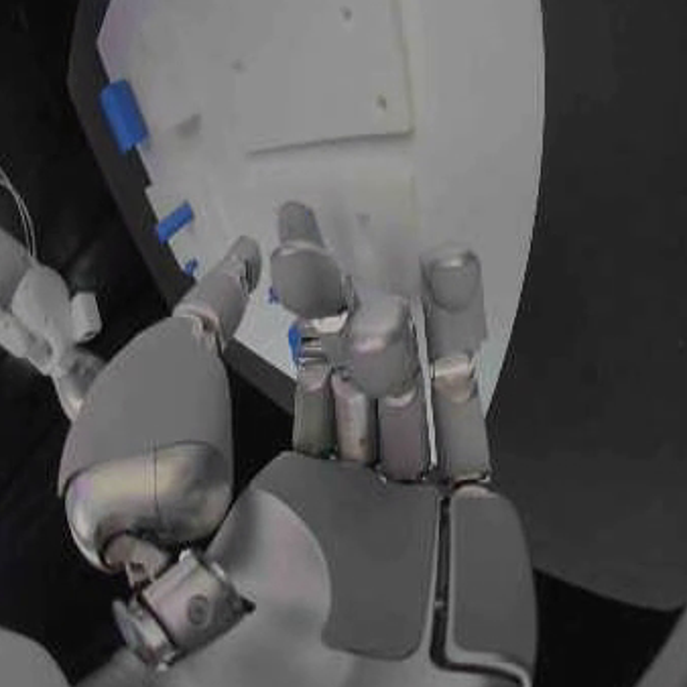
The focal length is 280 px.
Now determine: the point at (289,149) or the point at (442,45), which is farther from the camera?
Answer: point at (289,149)
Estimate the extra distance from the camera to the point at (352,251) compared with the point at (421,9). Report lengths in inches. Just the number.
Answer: 3.1
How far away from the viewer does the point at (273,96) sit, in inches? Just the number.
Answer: 4.3
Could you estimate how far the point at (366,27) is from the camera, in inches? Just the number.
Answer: 2.9
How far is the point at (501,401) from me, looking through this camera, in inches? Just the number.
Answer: 6.6
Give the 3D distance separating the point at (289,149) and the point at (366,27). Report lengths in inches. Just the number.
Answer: 2.9
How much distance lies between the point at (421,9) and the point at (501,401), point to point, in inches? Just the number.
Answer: 6.9
